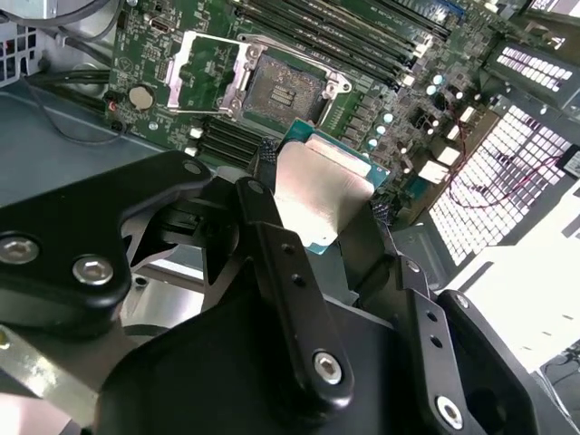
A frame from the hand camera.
Say the depth of the surface at (139, 61). [cm] roughly 30.0 cm
What is the range offset of the surface at (447, 82) behind the surface at (103, 228) in cm? roughly 23.2 cm
I want to know how far the surface at (174, 115) is from the camera. [cm] roughly 32.6 cm
Guess how far the surface at (258, 241) is from the lens. [cm] roughly 8.6 cm
The surface at (46, 161) or the surface at (288, 304): which one is farther away from the camera? the surface at (46, 161)
Estimate the distance that separates the surface at (258, 241) and the surface at (46, 161). [cm] roughly 25.4 cm
How far off is the surface at (174, 115) from the surface at (103, 228) in cm? roughly 28.0 cm
